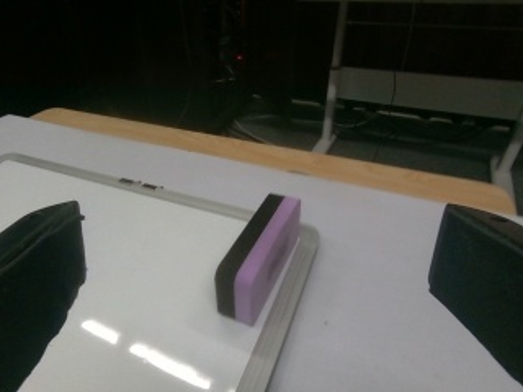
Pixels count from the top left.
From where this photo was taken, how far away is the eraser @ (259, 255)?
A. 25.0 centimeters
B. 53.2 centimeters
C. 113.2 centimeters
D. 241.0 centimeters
A.
